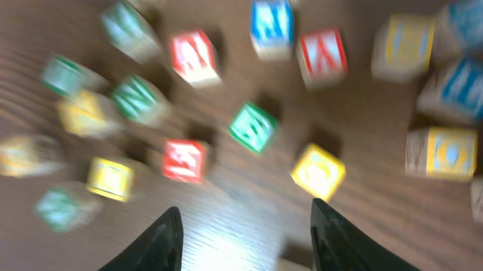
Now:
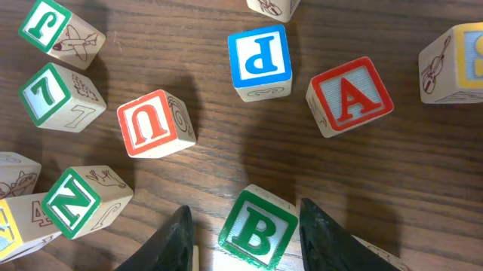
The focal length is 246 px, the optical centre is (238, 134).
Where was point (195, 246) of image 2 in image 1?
[208, 143]
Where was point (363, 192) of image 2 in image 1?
[323, 122]
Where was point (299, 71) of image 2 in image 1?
[298, 37]
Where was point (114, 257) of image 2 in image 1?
[150, 146]
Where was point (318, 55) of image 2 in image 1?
[311, 28]
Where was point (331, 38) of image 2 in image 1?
[322, 18]
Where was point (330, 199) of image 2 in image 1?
[301, 124]
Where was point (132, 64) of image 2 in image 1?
[179, 14]
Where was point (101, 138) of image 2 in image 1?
[150, 64]
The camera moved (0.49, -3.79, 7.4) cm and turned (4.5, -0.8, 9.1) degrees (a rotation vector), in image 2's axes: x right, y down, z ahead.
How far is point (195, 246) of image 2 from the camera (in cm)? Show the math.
Same point in image 1: (208, 143)
Lens distortion: small
Without the rotation = (208, 143) rotated by (-4.5, 0.8, -9.1) degrees = (215, 167)
Disparity in y = 167 - 246 = -79 px
Pixels from centre = 167 - 134 = 33 px
Depth = (focal length * move down - pixels from centre * move ahead) / disparity = (246 * (-3.79) - 33 * 7.4) / (-79) = (-932.34 - 244.2) / (-79) = -1176.54 / (-79) = 14.9 cm
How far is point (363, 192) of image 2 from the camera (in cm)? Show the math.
Same point in image 1: (323, 122)
Lens distortion: small
Without the rotation = (323, 122) rotated by (-4.5, 0.8, -9.1) degrees = (325, 128)
Disparity in y = 128 - 192 = -64 px
Pixels from centre = 128 - 134 = -6 px
Depth = (focal length * move down - pixels from centre * move ahead) / disparity = (246 * (-3.79) - (-6) * 7.4) / (-64) = (-932.34 - (-44.4)) / (-64) = -887.94 / (-64) = 13.9 cm
